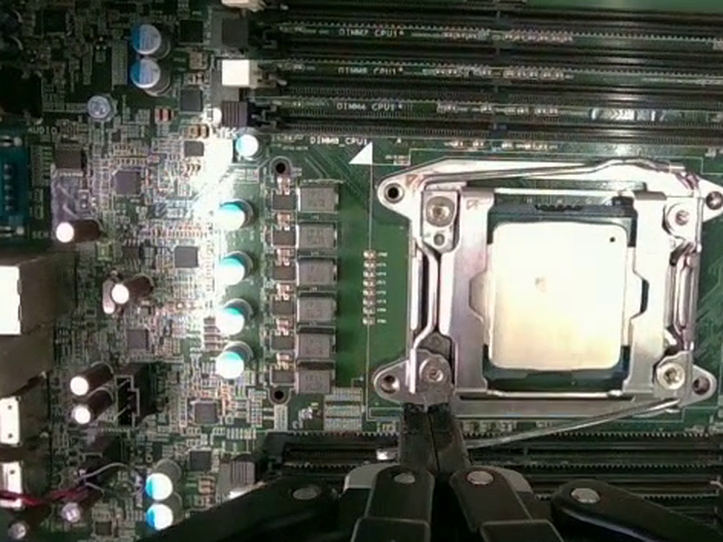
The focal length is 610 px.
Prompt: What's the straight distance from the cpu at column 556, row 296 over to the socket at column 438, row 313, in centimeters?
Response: ~3.4 cm

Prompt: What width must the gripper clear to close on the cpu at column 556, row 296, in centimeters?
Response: It's about 4.0 cm across.

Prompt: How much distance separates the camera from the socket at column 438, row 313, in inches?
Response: 6.9 in, roughly.

